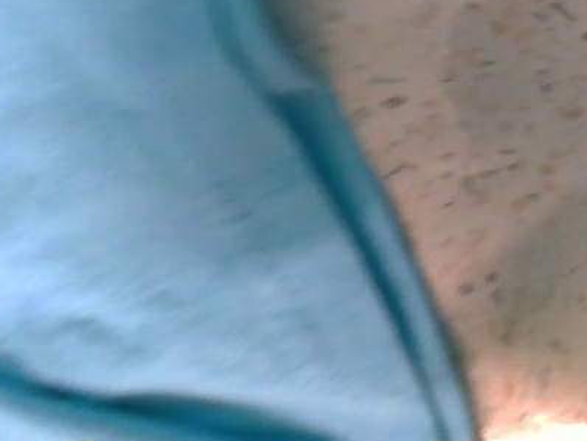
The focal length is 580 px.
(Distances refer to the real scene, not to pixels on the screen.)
How far do you reckon the spot at (x=226, y=337) is from the spot at (x=132, y=189)? 1.5 in.
How far do you reckon the spot at (x=78, y=174) is from the spot at (x=432, y=143)? 3.1 in.
How far do you reckon the spot at (x=254, y=132) is from the spot at (x=542, y=9)? 2.1 in.
Has the spot at (x=542, y=9) got more than 5.8 in of space between it and the camera? Reply YES or NO. NO.
What distance is the spot at (x=78, y=174) from the camera at? 5.2 in.
camera to the spot at (x=226, y=337) longer than camera to the spot at (x=432, y=143)? Reply YES or NO. YES.
What's the z-distance of the spot at (x=254, y=132) from the camera? 4.5 in.
